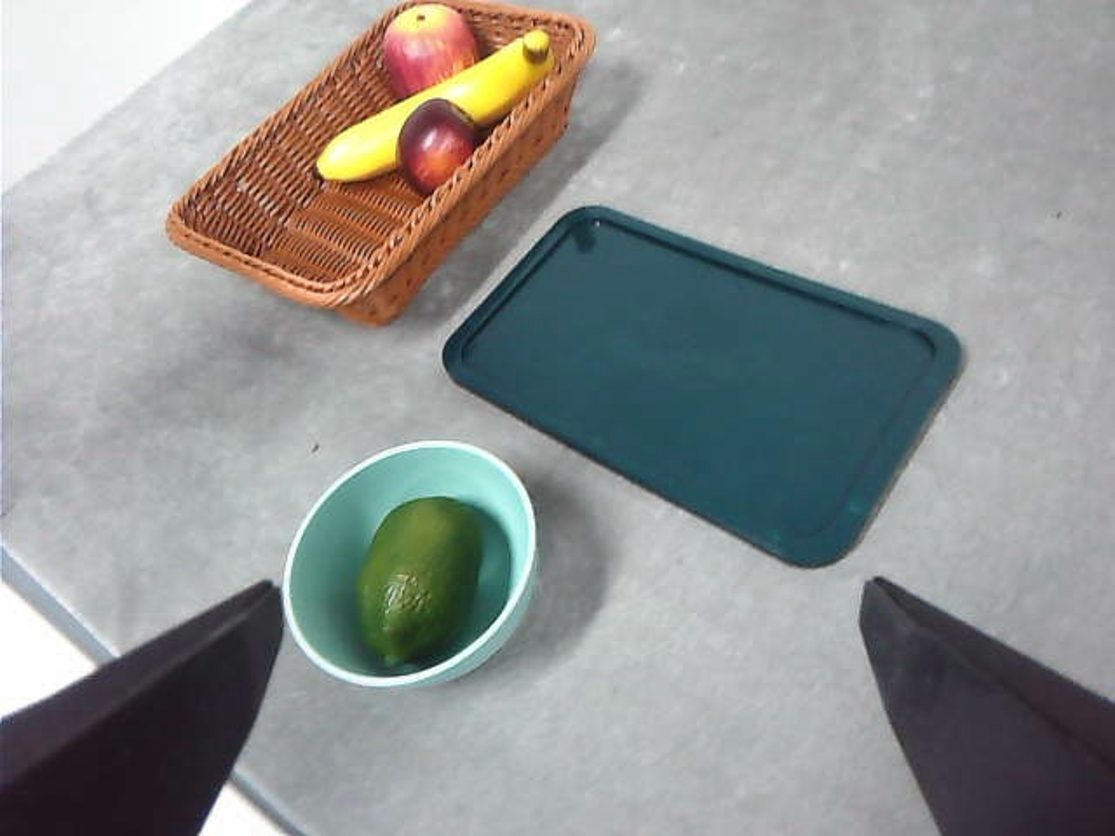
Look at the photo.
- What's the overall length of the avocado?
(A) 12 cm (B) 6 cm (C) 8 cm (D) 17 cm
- C
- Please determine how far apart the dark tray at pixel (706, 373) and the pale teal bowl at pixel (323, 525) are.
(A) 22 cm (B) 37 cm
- A
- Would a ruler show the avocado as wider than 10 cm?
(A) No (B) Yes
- A
